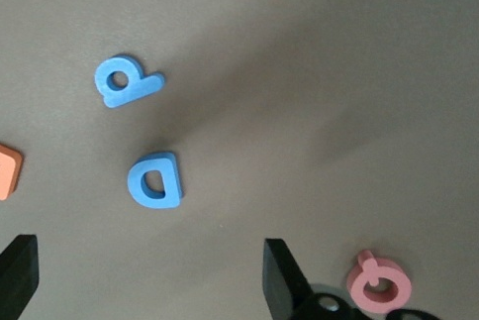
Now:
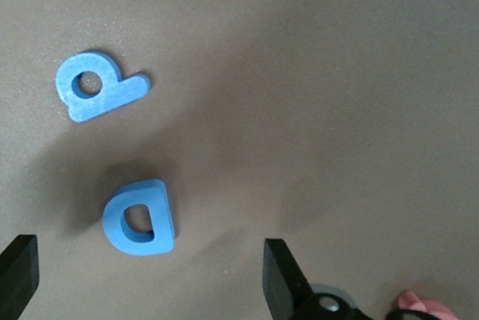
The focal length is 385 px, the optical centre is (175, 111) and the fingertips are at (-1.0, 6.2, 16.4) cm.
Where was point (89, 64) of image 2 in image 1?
[119, 66]
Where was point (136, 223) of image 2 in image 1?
[152, 184]
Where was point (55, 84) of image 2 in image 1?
[95, 79]
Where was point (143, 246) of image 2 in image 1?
[156, 201]
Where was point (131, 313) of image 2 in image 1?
[147, 252]
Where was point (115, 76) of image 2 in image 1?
[138, 75]
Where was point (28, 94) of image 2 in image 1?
[75, 85]
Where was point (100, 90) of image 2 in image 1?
[127, 85]
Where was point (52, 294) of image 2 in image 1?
[89, 235]
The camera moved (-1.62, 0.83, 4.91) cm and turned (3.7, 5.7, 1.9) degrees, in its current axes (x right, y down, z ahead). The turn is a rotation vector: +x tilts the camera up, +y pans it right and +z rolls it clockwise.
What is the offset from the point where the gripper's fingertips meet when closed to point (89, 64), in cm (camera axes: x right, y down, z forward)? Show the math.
Same point in image 1: (119, 66)
Lens distortion: small
Without the rotation = (119, 66) rotated by (-3.7, -5.7, -1.9) degrees = (79, 93)
Disparity in y = 93 - 64 = 29 px
Pixels from centre = 93 - 111 = -18 px
Depth = (focal length × move down - pixels from centre × move ahead) / disparity = (385 × 0.83 - (-18) × 4.91) / 29 = (319.55 - (-88.38)) / 29 = 407.93 / 29 = 14.1 cm
Right of the camera = (x - centre x) × depth / focal length = (89 - 175) × 14.1 / 385 = -3.1 cm
Down from the camera = (y - centre y) × depth / focal length = (64 - 111) × 14.1 / 385 = -1.7 cm
From the fingertips = (right, down, depth) - fingertips = (-3.1, -1.7, 14.1) - (-1.0, 6.2, 16.4) = (-2.1, -7.9, -2.3) cm
Between the fingers? no
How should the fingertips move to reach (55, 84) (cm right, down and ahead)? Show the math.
Same point in image 1: (95, 79)
Lens distortion: small
Without the rotation = (95, 79) rotated by (-3.7, -5.7, -1.9) degrees = (54, 107)
Disparity in y = 107 - 84 = 23 px
Pixels from centre = 107 - 111 = -4 px
Depth = (focal length × move down - pixels from centre × move ahead) / disparity = (385 × 0.83 - (-4) × 4.91) / 23 = (319.55 - (-19.64)) / 23 = 339.19 / 23 = 14.7 cm
Right of the camera = (x - centre x) × depth / focal length = (55 - 175) × 14.7 / 385 = -4.6 cm
Down from the camera = (y - centre y) × depth / focal length = (84 - 111) × 14.7 / 385 = -1.0 cm
From the fingertips = (right, down, depth) - fingertips = (-4.6, -1.0, 14.7) - (-1.0, 6.2, 16.4) = (-3.6, -7.2, -1.7) cm
Between the fingers? no
